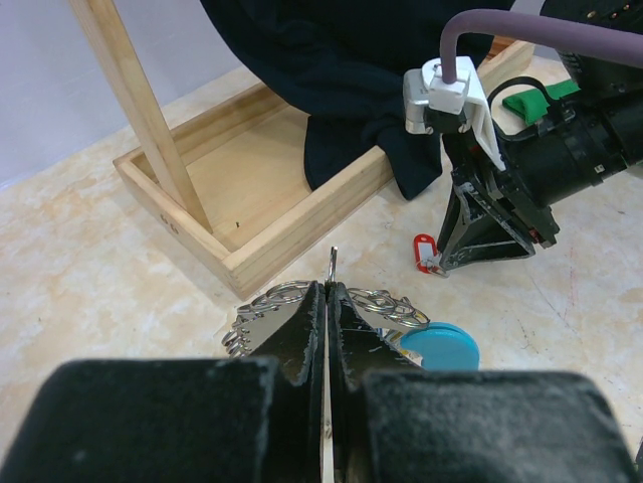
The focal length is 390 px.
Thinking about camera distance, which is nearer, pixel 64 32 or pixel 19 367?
pixel 19 367

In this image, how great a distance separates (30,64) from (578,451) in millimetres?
649

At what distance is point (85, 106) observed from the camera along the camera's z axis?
1.809 ft

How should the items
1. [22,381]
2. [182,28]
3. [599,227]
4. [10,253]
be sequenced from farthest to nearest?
1. [182,28]
2. [10,253]
3. [599,227]
4. [22,381]

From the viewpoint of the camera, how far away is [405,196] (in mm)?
438

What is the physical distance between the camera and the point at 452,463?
30mm

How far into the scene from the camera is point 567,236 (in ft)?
1.29

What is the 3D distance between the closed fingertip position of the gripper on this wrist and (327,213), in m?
0.26

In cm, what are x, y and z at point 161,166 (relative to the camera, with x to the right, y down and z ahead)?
(-15.0, -6.9, 35.6)

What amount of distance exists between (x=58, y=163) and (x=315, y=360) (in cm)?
61.7

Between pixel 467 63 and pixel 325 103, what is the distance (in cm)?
22.7

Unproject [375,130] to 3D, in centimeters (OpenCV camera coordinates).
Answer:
(5.3, -12.3, 43.1)

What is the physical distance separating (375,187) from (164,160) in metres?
0.22

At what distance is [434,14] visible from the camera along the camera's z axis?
40.9 cm

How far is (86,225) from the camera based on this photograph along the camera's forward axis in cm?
46.1

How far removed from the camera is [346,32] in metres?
0.44

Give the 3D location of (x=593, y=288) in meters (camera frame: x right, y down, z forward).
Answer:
(0.242, 0.042, 0.353)

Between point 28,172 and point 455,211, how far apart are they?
0.56m

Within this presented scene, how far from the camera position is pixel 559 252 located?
382 mm

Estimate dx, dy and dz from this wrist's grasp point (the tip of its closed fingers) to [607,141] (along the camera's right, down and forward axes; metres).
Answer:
(0.169, -0.080, 0.086)

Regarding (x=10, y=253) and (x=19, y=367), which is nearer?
(x=19, y=367)

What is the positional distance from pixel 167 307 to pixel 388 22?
0.37 m

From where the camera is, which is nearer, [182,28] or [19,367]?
[19,367]

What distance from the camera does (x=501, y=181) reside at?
0.812ft

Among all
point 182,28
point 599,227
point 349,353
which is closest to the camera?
point 349,353

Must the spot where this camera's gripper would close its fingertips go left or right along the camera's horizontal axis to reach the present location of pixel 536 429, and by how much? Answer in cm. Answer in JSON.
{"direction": "right", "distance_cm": 1.6}

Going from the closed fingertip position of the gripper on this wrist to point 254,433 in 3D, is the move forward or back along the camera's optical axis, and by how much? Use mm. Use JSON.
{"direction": "back", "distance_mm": 116}
